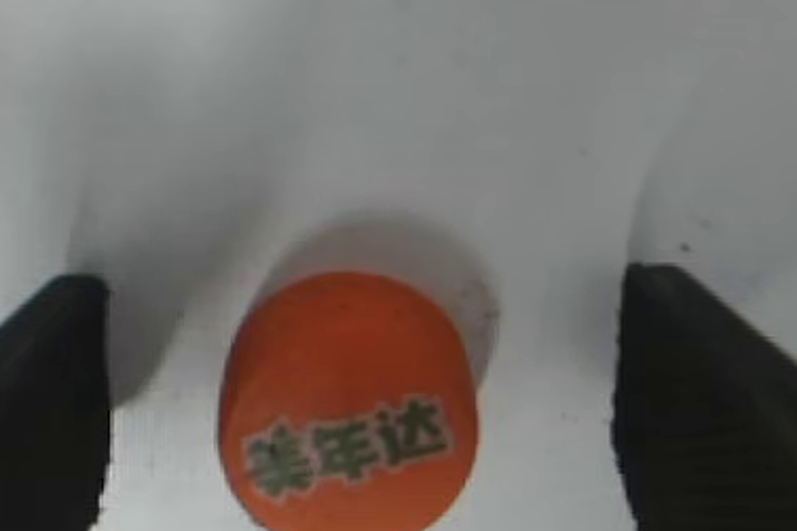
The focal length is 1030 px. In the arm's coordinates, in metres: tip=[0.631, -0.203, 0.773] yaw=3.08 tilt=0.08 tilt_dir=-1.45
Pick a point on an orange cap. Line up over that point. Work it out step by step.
Orange cap: pixel (347, 405)
Going straight down, the gripper lands at: (369, 351)
Offset right in the image ≈ -0.002 m
Offset up in the image ≈ 0.004 m
Image right, in the arm's axes = (cos(yaw), sin(yaw)) = (cos(3.08), sin(3.08)) = (-0.998, 0.062)
Image up, in the arm's axes = (-sin(yaw), cos(yaw)) = (-0.062, -0.998)
Move = offset right · image right + offset up · image up = -0.002 · (-0.998, 0.062) + 0.004 · (-0.062, -0.998) = (0.002, -0.004) m
Target = tip + move = (0.631, -0.203) + (0.002, -0.004) = (0.633, -0.207) m
Distance to move = √(0.002² + (-0.004)²) = 0.004 m
Lined up before moving (within 0.02 m)? 0.004 < 0.02, so yes
